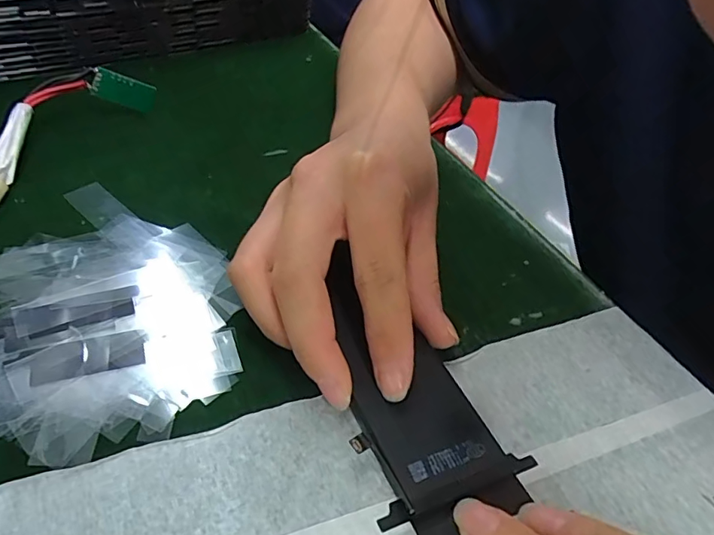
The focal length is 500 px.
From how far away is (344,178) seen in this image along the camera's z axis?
0.597 feet

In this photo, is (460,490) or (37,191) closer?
(460,490)

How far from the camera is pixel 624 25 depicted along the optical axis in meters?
0.234

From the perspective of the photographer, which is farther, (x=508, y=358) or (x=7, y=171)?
(x=7, y=171)

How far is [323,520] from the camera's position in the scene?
0.149 metres

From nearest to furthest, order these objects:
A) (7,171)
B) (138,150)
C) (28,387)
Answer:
(28,387)
(7,171)
(138,150)

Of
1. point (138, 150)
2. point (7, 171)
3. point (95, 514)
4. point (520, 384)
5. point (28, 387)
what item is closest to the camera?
point (95, 514)

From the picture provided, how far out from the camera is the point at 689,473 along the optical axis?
17.7 cm

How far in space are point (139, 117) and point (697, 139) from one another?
0.973ft

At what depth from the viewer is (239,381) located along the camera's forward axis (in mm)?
179

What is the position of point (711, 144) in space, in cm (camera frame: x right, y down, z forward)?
(14.8, -5.2, 23.1)

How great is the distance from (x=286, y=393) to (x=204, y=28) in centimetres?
32.5

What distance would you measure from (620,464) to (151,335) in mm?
169

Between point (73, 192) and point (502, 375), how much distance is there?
0.716 feet

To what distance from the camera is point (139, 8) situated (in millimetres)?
347

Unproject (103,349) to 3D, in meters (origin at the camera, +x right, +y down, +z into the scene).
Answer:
(-0.094, 0.031, 0.177)

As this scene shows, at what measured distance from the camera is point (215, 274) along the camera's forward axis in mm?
215

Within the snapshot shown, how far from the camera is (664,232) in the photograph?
247mm

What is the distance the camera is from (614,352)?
0.696ft

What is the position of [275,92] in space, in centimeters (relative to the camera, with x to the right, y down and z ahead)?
(-6.2, -13.2, 37.3)

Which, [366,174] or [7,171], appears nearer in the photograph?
[366,174]

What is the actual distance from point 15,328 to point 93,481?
0.238 ft

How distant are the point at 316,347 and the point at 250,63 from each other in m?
0.303
